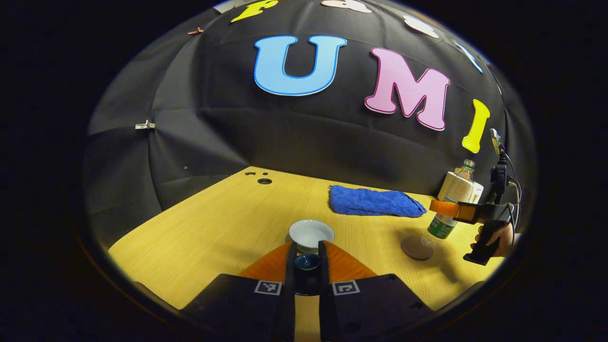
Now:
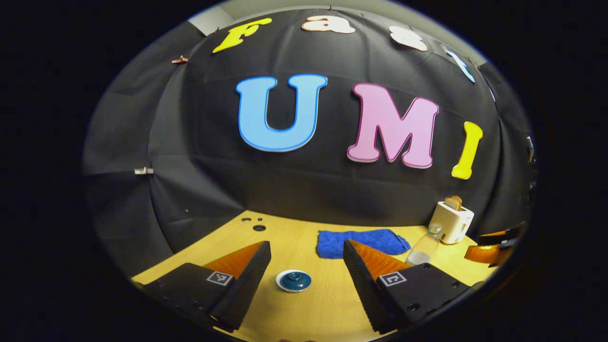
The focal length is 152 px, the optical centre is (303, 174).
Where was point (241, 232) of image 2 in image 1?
[244, 185]
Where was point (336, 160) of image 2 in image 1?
[353, 108]
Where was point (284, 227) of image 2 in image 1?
[292, 181]
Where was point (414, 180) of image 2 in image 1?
[428, 142]
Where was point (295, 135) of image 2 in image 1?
[312, 82]
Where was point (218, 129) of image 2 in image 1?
[231, 80]
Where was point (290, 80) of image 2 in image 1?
[311, 39]
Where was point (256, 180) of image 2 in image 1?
[266, 130]
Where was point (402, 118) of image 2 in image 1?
[416, 80]
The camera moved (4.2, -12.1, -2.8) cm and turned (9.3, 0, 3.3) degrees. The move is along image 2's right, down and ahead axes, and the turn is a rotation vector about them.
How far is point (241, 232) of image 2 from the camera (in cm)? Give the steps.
Match in image 1: (244, 185)
Lens distortion: too large to triangulate
Depth ≈ 51.6 cm
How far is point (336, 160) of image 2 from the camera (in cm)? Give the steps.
Match in image 1: (353, 108)
Lens distortion: too large to triangulate
Depth ≈ 50.7 cm
